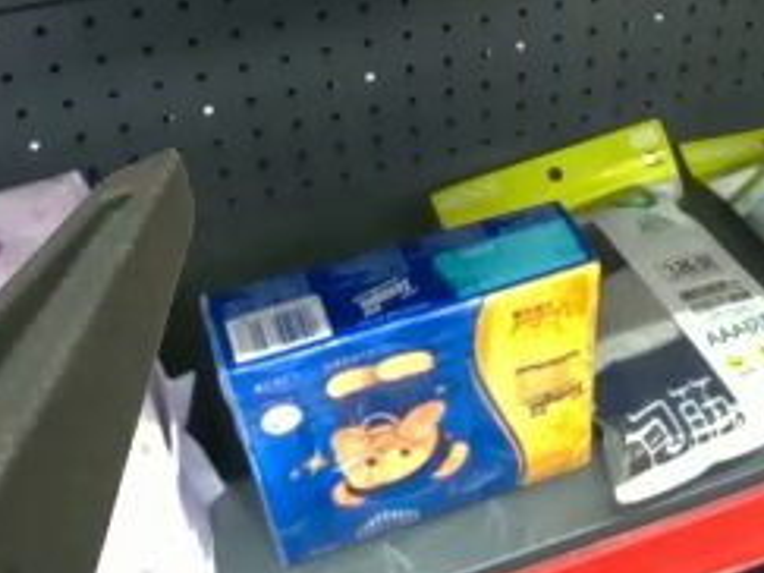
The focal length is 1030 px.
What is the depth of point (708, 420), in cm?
51.0
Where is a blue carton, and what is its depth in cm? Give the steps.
Position in the image: (400, 385)
Edges: (241, 436), (595, 315)
Span in the image = sqrt((595 - 241)^2 + (436 - 315)^2) = 374 px
True span ≈ 15.7 cm
Depth = focal length * true span / span in the image = 1030 * 15.7 / 374 = 43.2 cm
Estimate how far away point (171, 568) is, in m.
0.46
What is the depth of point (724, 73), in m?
0.70
